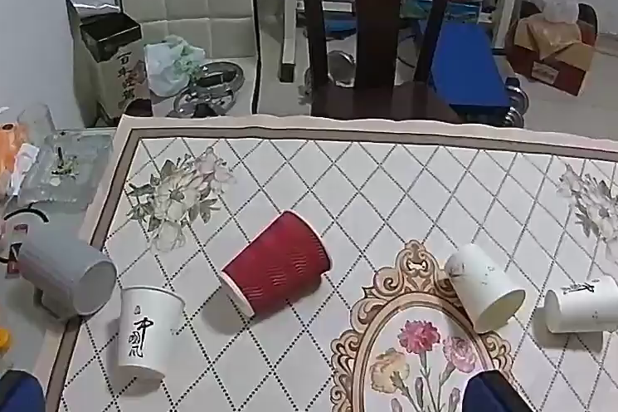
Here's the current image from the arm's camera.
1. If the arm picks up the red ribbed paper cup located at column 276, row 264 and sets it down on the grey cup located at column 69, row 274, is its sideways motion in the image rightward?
no
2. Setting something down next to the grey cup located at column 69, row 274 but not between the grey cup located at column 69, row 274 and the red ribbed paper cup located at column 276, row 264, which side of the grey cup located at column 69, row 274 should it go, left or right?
left
